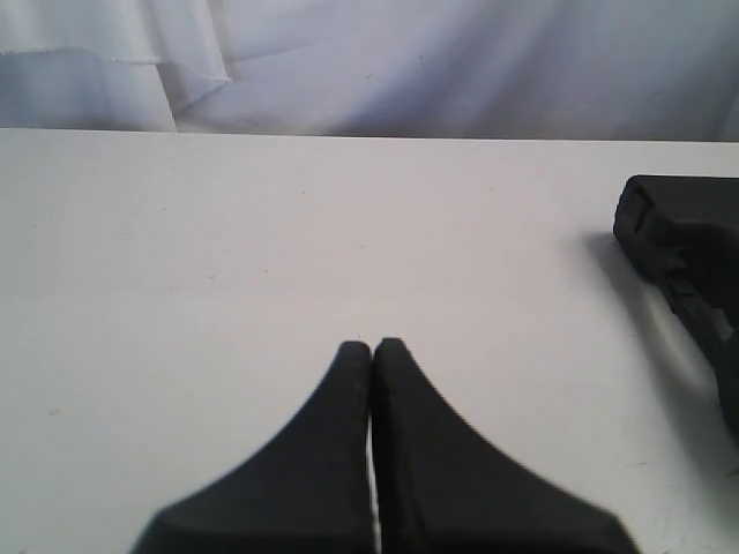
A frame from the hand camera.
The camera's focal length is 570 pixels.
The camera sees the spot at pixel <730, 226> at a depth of 0.395 m.
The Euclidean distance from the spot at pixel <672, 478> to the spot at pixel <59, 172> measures 0.617 m.
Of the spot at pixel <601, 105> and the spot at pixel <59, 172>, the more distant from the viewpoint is the spot at pixel <601, 105>.
